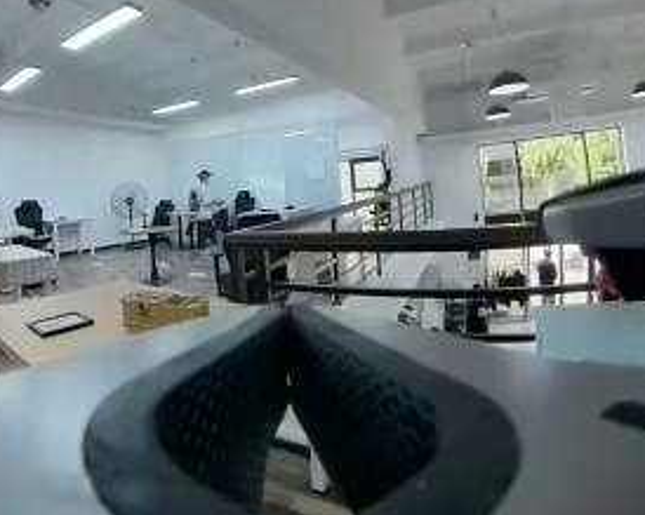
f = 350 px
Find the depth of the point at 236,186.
roughly 701.5 centimeters

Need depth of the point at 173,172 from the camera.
roughly 726.6 centimeters

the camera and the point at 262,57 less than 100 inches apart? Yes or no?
no

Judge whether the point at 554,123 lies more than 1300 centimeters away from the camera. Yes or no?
no

